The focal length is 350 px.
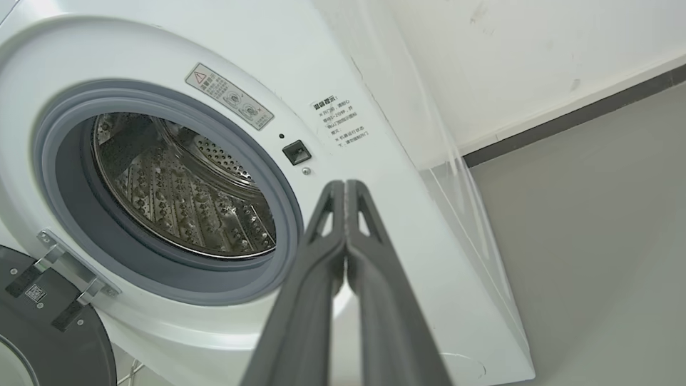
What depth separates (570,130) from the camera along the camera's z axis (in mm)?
869

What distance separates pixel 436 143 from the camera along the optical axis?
532 millimetres

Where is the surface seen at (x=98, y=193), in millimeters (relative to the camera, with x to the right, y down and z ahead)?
(-363, 0, 515)

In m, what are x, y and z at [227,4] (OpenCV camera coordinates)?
(-0.087, -0.142, 0.255)

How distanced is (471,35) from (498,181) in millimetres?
360

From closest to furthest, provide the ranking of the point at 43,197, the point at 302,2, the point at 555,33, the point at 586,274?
the point at 302,2 < the point at 43,197 < the point at 586,274 < the point at 555,33

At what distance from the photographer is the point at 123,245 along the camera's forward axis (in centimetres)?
52.4

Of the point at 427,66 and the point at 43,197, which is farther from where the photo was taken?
the point at 427,66

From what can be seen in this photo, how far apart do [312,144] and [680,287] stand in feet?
1.877

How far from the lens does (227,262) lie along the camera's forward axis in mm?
588

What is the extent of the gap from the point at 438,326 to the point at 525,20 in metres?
0.692

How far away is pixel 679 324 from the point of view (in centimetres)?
47.1

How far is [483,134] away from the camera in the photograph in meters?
0.926

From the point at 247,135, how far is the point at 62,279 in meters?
0.385

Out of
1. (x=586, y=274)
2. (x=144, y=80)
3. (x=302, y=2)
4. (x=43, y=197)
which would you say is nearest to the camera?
(x=302, y=2)

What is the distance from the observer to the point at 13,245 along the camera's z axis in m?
0.484

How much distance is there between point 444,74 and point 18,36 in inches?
31.34

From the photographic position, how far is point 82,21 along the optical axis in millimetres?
289

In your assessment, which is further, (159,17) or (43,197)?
(43,197)

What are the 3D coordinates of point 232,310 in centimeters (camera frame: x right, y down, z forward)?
(-16.4, 17.3, 53.4)

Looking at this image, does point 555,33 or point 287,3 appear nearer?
point 287,3

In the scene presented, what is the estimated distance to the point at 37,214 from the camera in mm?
469

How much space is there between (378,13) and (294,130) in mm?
322
